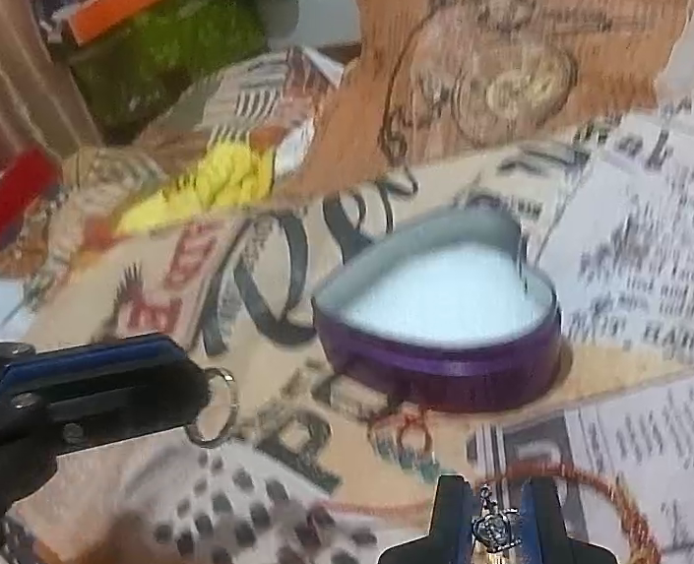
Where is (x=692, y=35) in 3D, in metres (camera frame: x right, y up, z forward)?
(0.308, 0.244, 0.472)

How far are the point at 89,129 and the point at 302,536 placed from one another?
1.896 meters

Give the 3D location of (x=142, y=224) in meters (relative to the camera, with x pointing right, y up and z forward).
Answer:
(-0.230, 0.066, 0.649)

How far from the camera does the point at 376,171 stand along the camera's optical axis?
60.0cm

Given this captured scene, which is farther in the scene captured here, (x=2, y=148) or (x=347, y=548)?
(x=2, y=148)

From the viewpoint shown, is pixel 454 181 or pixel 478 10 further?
pixel 478 10

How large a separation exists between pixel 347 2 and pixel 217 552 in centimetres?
168.8

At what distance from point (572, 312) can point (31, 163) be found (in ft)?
4.171

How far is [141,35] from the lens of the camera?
1460 mm

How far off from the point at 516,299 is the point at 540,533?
0.167 metres

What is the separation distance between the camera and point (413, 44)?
61.4cm

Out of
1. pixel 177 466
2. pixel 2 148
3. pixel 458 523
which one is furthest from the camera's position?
pixel 2 148

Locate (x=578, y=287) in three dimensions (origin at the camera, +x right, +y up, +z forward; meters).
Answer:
(0.104, -0.002, 0.262)

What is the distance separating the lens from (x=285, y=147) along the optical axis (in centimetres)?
78.7

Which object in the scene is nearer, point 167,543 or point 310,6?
point 167,543

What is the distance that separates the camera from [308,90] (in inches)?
41.24

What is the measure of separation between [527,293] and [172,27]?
5.124 ft

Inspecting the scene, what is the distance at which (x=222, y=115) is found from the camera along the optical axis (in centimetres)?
111.7

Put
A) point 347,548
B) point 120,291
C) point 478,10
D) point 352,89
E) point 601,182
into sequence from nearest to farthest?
1. point 347,548
2. point 601,182
3. point 120,291
4. point 478,10
5. point 352,89

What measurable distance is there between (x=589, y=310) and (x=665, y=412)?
66mm

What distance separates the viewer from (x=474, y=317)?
0.796 ft

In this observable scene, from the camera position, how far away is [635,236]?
0.273 m

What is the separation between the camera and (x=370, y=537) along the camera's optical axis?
7.50 inches
